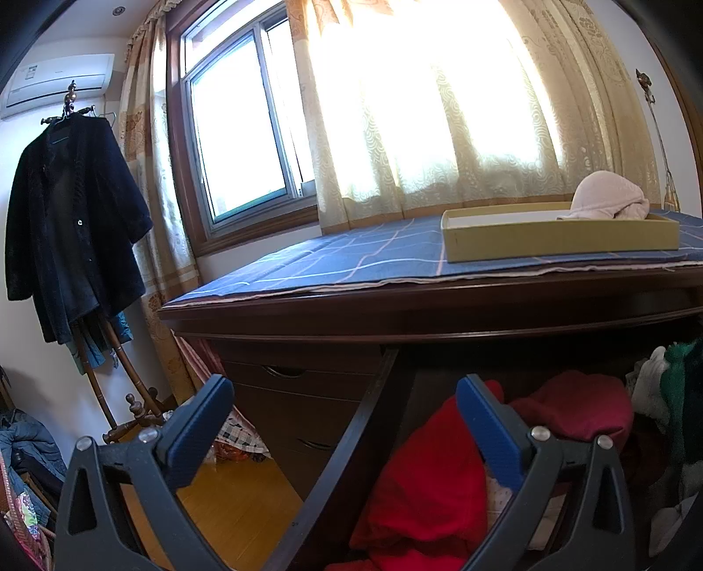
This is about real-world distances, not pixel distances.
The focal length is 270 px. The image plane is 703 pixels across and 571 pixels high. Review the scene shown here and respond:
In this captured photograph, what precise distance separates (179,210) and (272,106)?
71.1cm

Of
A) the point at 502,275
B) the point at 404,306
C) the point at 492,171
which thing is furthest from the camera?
the point at 492,171

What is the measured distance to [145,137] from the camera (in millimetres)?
921

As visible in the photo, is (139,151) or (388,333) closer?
(388,333)

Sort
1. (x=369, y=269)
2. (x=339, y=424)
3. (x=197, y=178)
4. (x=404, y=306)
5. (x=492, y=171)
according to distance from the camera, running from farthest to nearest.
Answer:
(x=197, y=178) → (x=492, y=171) → (x=339, y=424) → (x=369, y=269) → (x=404, y=306)

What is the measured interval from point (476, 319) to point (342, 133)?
71.7 cm

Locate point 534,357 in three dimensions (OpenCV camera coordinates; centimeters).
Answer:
(24.6, 7.3, 27.8)

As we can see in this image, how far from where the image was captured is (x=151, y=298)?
111.3 centimetres

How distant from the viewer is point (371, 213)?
2.574 feet

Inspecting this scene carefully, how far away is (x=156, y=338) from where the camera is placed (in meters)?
1.132

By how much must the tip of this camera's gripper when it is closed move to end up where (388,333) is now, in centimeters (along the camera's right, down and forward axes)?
(4.0, -0.6, 10.5)

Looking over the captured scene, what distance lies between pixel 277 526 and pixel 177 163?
165.0 centimetres

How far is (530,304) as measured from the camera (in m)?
0.170

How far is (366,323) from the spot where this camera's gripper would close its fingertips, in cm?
10.9

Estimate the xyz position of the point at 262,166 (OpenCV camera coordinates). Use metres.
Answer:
(-0.344, -0.568, 1.002)

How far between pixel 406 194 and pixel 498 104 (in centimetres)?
39.2

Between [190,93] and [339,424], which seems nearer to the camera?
[339,424]

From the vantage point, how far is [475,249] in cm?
21.6

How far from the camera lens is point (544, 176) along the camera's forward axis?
51.8cm

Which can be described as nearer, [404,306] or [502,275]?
[502,275]

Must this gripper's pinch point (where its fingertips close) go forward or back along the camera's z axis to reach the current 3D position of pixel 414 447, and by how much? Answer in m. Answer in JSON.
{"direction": "forward", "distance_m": 0.038}

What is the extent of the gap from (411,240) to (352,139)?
49.5 centimetres

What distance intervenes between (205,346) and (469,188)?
0.747 m

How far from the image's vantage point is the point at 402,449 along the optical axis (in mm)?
175

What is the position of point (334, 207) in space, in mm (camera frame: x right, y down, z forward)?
(-29, -296, 817)

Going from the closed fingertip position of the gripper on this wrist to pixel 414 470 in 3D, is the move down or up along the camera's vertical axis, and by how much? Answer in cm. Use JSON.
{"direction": "down", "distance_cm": 7.9}

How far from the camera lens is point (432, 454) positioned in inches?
6.07
